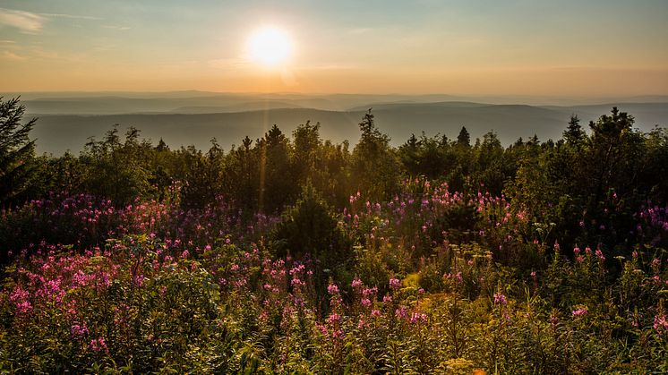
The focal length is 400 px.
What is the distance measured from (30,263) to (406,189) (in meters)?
9.97

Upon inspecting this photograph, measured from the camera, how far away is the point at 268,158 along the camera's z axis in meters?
14.0

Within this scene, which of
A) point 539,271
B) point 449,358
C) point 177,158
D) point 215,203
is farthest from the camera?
point 177,158

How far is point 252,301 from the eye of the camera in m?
5.50

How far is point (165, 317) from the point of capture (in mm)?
4512

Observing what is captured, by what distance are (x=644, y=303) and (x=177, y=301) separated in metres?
6.01

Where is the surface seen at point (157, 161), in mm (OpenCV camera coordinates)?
(-8425, -1237, 19109)

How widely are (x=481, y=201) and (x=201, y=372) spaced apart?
854 cm

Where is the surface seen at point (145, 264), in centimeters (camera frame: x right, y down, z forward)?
(-248, 101, 529)

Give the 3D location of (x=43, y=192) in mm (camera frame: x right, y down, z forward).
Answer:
(-8795, 163, 12141)

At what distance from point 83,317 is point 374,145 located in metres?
14.0

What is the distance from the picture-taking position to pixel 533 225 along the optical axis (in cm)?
820

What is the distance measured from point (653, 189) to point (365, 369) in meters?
8.28

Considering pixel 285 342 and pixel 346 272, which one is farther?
pixel 346 272

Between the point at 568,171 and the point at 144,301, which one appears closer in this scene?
the point at 144,301

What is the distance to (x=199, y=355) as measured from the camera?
3760 millimetres

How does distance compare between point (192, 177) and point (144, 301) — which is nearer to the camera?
point (144, 301)

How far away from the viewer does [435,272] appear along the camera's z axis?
7.15 m

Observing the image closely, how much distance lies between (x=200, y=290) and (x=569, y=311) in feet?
15.9

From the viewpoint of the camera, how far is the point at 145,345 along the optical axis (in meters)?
4.30

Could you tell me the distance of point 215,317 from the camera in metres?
4.62

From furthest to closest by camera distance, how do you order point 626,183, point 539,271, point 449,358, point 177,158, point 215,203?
point 177,158 → point 215,203 → point 626,183 → point 539,271 → point 449,358

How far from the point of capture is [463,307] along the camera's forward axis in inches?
214
